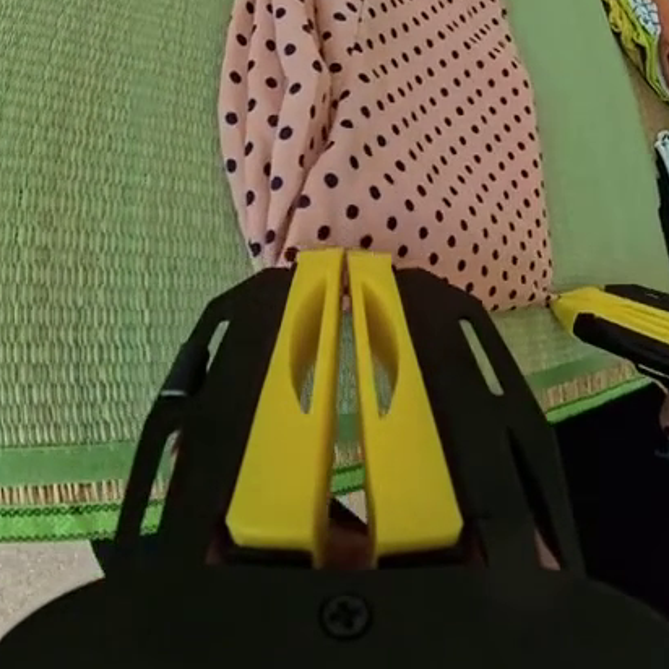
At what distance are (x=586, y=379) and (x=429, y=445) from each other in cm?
36.6

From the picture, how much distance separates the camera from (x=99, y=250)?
19.1cm

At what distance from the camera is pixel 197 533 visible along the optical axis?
6.6 cm

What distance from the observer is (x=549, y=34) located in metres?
0.436

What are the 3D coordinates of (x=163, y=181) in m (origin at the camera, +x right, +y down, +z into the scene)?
(-0.085, -0.074, 0.208)

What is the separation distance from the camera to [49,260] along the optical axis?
17.7cm

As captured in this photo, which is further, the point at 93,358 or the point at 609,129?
the point at 609,129

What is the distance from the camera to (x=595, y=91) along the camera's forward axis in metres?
0.498

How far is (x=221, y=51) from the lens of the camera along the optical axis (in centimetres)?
21.9

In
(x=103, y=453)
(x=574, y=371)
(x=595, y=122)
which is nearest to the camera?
(x=103, y=453)

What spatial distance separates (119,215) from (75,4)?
4.57 inches

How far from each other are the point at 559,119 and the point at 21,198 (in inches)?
19.05

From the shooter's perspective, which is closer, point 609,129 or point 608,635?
point 608,635

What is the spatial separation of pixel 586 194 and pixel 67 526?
526 millimetres

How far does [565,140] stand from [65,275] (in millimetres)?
471

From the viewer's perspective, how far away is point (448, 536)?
0.215ft

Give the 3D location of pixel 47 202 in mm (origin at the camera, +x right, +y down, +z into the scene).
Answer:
(-130, -56, 177)

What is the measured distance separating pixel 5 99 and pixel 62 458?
16.2cm

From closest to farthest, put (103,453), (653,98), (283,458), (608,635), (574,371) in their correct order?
1. (608,635)
2. (283,458)
3. (103,453)
4. (574,371)
5. (653,98)

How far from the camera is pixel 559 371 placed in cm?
35.0

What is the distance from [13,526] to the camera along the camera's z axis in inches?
6.32

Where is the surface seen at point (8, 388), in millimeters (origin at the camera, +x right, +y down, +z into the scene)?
(-135, 26, 164)

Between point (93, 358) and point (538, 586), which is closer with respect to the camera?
point (538, 586)
